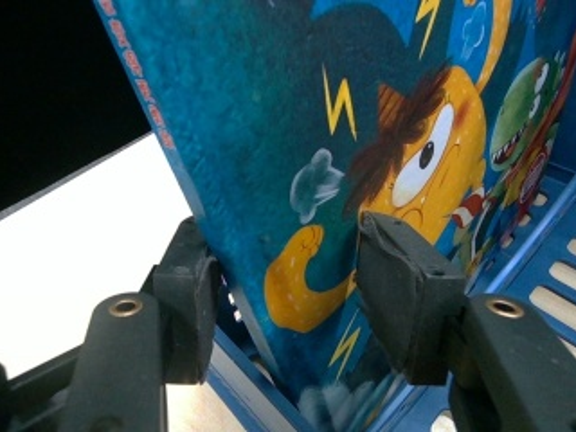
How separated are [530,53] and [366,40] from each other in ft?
0.422

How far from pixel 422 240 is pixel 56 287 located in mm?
246

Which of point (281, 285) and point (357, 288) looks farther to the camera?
point (357, 288)

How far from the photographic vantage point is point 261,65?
0.207 ft

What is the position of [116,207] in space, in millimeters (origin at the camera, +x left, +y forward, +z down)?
(133, 291, -6)

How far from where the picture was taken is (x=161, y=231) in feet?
0.899

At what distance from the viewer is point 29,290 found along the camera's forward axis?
0.244 metres

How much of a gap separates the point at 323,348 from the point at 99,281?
195mm

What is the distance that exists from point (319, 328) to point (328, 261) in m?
0.018

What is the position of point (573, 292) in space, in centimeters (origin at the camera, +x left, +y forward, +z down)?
(-15.6, 22.7, 4.2)

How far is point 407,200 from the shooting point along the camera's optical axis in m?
0.123

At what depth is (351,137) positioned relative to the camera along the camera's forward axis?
3.40 inches

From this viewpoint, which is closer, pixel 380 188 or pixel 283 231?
pixel 283 231

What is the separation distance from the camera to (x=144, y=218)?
28.2 centimetres

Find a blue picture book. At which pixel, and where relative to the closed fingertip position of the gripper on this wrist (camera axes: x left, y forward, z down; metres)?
(377, 135), offset (-0.021, -0.020, -0.027)

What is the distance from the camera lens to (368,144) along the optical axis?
0.092 metres

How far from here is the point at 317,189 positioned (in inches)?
3.30

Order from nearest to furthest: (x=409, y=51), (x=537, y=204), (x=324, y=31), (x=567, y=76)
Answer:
(x=324, y=31), (x=409, y=51), (x=567, y=76), (x=537, y=204)
